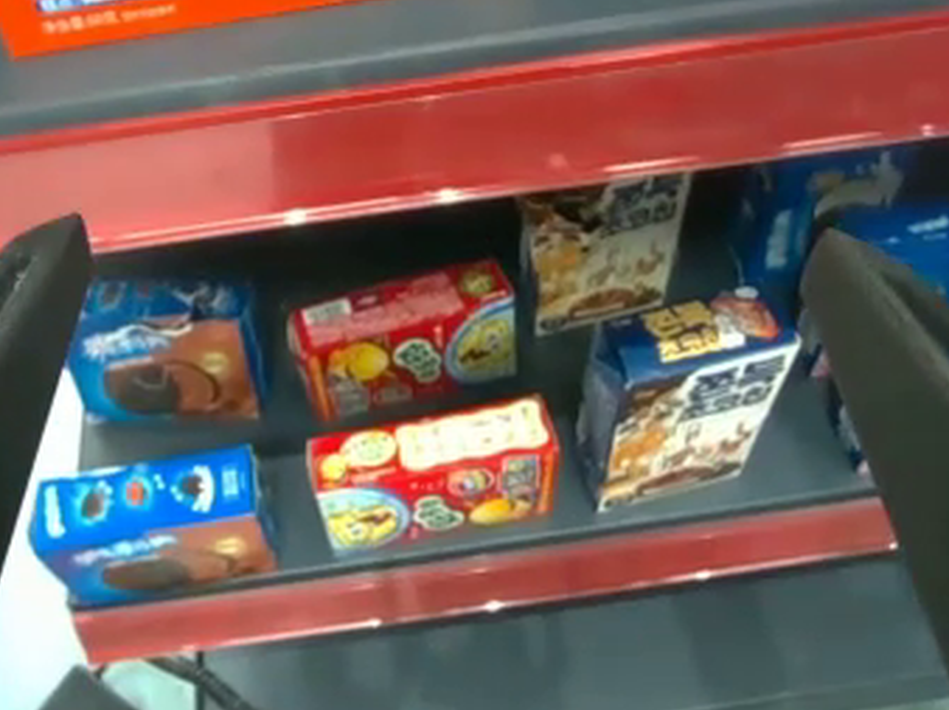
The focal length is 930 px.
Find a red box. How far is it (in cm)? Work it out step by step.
Pixel: (402, 340)
Edges: (300, 365), (513, 315)
Size in pixels = sqrt((513 - 300)**2 + (365 - 315)**2) = 219 px
Actual size ~ 13.3 cm
Depth = focal length * actual size / size in pixels = 930 * 13.3 / 219 = 56.5 cm
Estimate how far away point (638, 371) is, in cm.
46.1
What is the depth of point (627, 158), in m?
0.245
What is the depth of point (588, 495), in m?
0.565
